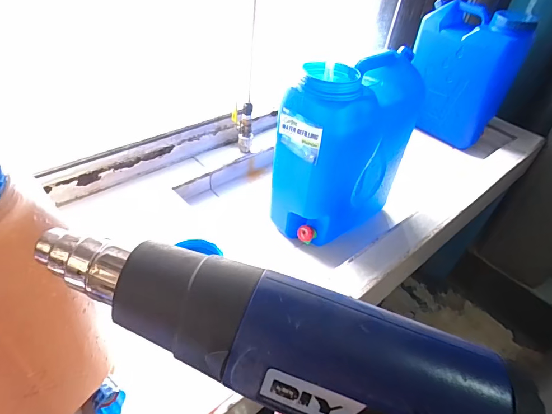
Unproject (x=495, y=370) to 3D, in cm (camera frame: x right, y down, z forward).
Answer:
(10.9, 8.1, 18.1)

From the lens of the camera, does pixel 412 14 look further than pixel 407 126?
Yes

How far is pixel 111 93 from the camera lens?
81.6cm

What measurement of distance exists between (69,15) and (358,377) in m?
0.813

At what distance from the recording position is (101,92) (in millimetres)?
803

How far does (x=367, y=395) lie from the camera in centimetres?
17.0

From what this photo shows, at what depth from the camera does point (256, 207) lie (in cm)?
101.7

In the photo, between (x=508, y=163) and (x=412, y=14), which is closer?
(x=508, y=163)

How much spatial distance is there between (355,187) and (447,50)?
2.325 ft

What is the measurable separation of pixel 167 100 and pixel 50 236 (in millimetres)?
735

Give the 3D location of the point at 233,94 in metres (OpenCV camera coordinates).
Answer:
(-0.109, -0.290, 0.939)

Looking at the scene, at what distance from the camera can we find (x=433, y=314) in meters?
1.700

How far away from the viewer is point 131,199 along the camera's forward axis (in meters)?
0.884

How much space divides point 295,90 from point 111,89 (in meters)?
0.426

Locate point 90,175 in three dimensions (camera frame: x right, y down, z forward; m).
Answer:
(-0.436, -0.073, 0.859)

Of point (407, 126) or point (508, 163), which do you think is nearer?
point (407, 126)

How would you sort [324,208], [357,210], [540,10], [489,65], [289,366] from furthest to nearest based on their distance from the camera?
[540,10] > [489,65] > [357,210] > [324,208] > [289,366]

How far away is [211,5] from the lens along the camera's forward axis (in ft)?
2.652

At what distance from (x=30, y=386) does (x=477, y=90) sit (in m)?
1.355

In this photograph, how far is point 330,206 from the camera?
805mm

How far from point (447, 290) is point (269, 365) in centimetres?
178.7

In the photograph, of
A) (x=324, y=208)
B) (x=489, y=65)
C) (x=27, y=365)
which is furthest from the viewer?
(x=489, y=65)

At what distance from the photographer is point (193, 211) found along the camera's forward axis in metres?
0.944
